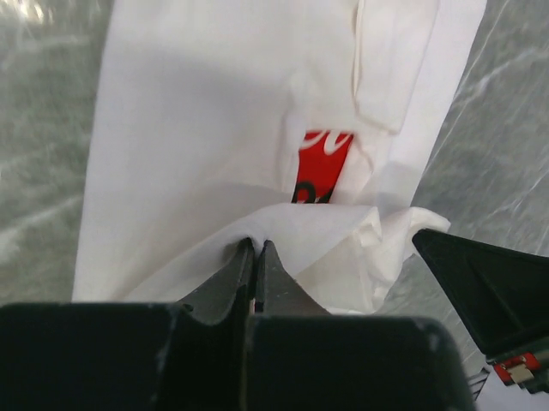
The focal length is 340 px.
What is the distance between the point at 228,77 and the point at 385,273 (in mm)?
158

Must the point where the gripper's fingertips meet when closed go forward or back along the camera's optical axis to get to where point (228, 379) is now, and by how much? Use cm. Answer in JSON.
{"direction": "back", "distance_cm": 8.8}

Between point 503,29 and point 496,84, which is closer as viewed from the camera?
point 503,29

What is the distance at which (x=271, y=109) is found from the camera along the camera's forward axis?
0.665 ft

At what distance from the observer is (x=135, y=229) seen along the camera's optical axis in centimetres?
19.2

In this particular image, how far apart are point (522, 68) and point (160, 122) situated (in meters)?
0.358

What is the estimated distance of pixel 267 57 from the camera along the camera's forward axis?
0.191m

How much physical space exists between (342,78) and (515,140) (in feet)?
0.914

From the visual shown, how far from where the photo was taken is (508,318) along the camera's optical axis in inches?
7.30

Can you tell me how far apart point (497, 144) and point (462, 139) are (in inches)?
2.60

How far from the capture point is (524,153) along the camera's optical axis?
1.302 feet

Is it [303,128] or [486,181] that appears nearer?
[303,128]

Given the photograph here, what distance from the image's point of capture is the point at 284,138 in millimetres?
213

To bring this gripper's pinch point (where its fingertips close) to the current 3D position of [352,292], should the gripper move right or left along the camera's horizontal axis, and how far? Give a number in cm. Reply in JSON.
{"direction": "right", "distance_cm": 6.2}

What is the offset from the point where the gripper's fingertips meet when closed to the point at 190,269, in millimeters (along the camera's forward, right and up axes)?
(27, -37, -15)

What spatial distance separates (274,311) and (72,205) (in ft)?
0.491

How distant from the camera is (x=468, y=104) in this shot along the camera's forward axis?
1.015 ft

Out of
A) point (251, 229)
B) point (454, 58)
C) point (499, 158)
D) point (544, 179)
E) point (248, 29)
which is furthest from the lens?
point (544, 179)

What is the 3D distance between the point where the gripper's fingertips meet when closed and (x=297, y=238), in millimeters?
34

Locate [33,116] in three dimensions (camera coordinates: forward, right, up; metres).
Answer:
(0.154, -0.111, 0.042)

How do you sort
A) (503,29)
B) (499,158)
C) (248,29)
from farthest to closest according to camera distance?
(499,158) → (503,29) → (248,29)

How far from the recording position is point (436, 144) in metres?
0.307

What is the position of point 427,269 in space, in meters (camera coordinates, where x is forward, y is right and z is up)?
(0.383, 0.177, -0.071)

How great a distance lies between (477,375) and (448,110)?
22.20 inches

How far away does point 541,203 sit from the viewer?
47.5 centimetres

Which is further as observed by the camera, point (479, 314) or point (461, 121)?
point (461, 121)

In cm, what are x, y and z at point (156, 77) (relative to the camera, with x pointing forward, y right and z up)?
(17.0, -5.9, 6.6)
